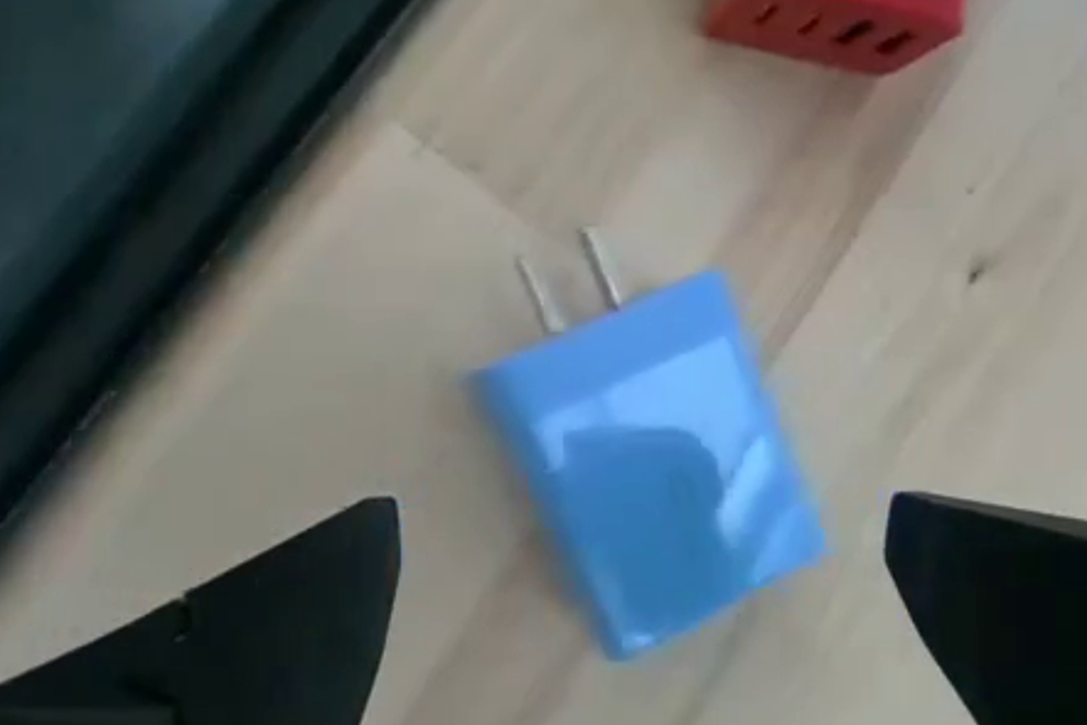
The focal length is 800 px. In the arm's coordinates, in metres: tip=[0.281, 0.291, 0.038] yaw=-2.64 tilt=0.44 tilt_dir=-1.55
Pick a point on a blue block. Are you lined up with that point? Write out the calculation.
Blue block: pixel (628, 404)
Spot straight below the gripper: (604, 511)
Error right in the image ≈ 0.003 m
Error up in the image ≈ 0.019 m
Image right, in the arm's axes = (cos(yaw), sin(yaw)) = (cos(-2.64), sin(-2.64)) = (-0.877, -0.481)
Image up, in the arm's axes = (-sin(yaw), cos(yaw)) = (0.481, -0.877)
Move = error right × image right + error up × image up = 0.003 × (-0.877, -0.481) + 0.019 × (0.481, -0.877) = (0.007, -0.018) m
Goal = tip + move = (0.281, 0.291) + (0.007, -0.018) = (0.288, 0.273) m
Length of the move = √(0.007² + (-0.018)²) = 0.019 m
Lined up (within 0.02 m)? 0.019 < 0.02, so yes
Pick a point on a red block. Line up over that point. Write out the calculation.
Red block: pixel (859, 15)
Spot straight below the gripper: (604, 511)
Error right in the image ≈ 0.050 m
Error up in the image ≈ 0.093 m
Image right, in the arm's axes = (cos(yaw), sin(yaw)) = (cos(-2.64), sin(-2.64)) = (-0.877, -0.481)
Image up, in the arm's axes = (-sin(yaw), cos(yaw)) = (0.481, -0.877)
Move = error right × image right + error up × image up = 0.050 × (-0.877, -0.481) + 0.093 × (0.481, -0.877) = (0.001, -0.106) m
Goal = tip + move = (0.281, 0.291) + (0.001, -0.106) = (0.282, 0.185) m
Length of the move = √(0.001² + (-0.106)²) = 0.106 m
Already lined up (within 0.02 m)? 0.106 ≥ 0.02, so no
